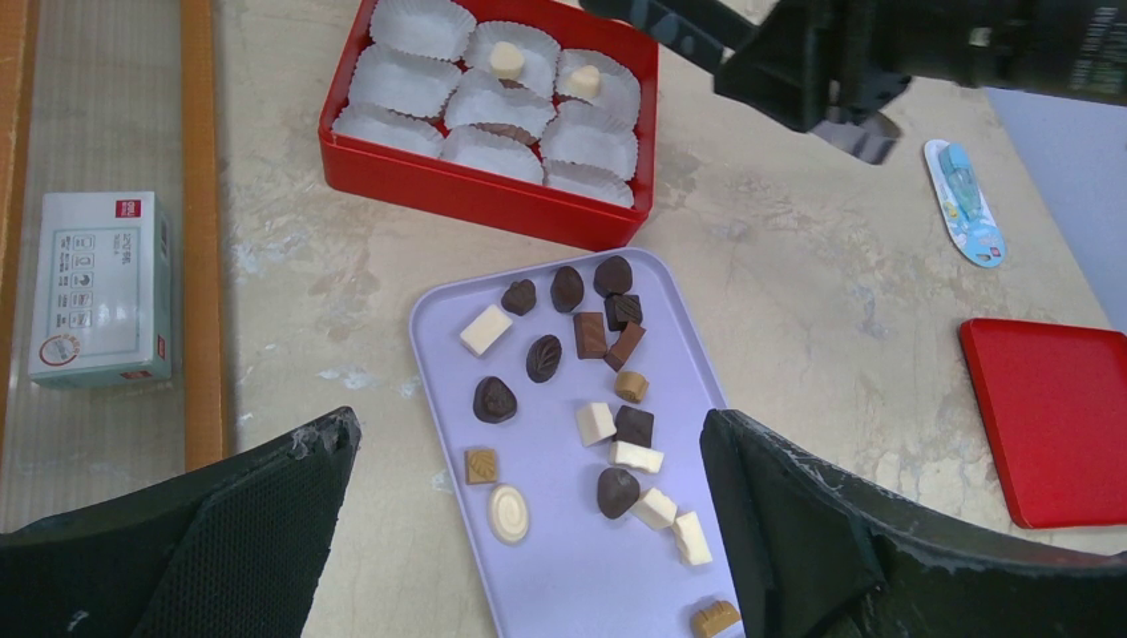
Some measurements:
Question: Is the white carton located at [104, 275] closest to the right or left edge of the photo?
(1) left
(2) right
Answer: (1) left

Question: If the right half of the photo were blacked out, could you still see the part of the red box located at [386, 173]?
(1) yes
(2) no
Answer: (1) yes

